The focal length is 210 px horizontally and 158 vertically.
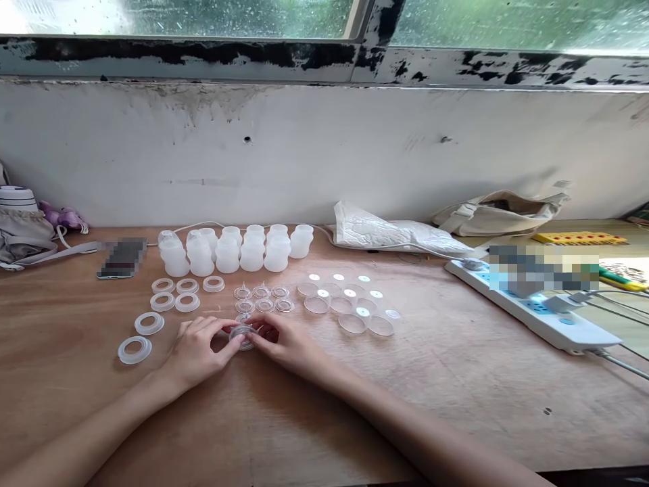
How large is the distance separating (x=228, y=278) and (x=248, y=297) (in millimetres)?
73

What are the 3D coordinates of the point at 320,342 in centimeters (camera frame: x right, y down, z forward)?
(-0.6, 20.4, 35.5)

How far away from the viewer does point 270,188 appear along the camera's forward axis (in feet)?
1.86

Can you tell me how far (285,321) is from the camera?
0.30 meters

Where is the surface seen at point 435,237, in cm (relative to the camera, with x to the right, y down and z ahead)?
(24.7, -1.9, 66.8)

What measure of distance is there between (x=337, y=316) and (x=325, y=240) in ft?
0.93

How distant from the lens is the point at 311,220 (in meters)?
0.69

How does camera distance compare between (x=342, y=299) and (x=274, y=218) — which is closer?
(x=342, y=299)

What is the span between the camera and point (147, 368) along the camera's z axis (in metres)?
0.23

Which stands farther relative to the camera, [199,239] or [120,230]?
[120,230]

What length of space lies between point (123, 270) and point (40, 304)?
15.7cm

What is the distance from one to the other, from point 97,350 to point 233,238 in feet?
1.07

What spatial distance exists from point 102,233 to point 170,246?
344 mm

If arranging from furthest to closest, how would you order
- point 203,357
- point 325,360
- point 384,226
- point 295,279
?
1. point 384,226
2. point 295,279
3. point 325,360
4. point 203,357

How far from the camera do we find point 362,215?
2.016ft

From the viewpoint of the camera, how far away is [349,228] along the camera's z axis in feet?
1.91

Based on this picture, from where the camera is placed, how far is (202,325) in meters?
0.26

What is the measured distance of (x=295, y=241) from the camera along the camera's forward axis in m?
0.50

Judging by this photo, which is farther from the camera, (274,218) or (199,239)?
(274,218)

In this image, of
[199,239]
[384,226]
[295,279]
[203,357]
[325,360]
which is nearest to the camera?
[203,357]

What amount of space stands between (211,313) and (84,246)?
0.40 m

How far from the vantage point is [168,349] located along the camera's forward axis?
0.848 ft

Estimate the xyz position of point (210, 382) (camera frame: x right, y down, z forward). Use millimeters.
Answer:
(-142, 246, 251)
